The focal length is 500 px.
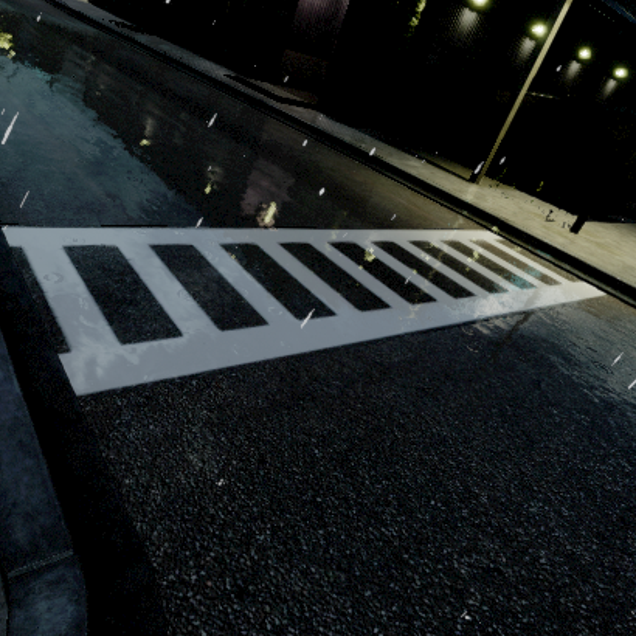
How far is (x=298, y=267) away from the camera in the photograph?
693 cm

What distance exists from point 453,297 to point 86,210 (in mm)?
5500

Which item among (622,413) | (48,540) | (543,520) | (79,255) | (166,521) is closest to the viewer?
(48,540)

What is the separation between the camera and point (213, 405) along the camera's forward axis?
403cm

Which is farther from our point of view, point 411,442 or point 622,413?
point 622,413

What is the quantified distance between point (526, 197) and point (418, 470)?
577 inches

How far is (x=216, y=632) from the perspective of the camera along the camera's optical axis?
2640 millimetres

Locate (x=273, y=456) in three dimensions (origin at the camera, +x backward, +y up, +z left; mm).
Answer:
(-3815, -1048, 354)

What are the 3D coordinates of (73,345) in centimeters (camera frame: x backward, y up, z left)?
(-401, -23, 209)

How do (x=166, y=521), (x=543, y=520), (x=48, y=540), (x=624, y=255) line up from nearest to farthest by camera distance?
(x=48, y=540)
(x=166, y=521)
(x=543, y=520)
(x=624, y=255)

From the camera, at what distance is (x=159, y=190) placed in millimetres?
7662

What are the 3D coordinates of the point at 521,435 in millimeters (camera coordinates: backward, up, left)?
(-5289, -1144, -1976)

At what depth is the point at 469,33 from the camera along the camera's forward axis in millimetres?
20563

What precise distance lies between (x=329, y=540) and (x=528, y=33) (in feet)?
84.8

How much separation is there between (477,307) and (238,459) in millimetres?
5250

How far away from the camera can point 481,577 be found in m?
3.61

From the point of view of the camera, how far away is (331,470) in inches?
154

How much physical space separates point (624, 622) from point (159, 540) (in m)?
3.18

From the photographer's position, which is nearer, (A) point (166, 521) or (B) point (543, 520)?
(A) point (166, 521)

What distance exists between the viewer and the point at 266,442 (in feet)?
12.8

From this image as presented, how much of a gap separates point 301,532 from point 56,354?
2.30 m

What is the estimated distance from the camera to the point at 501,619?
11.1ft

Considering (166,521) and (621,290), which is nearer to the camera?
(166,521)
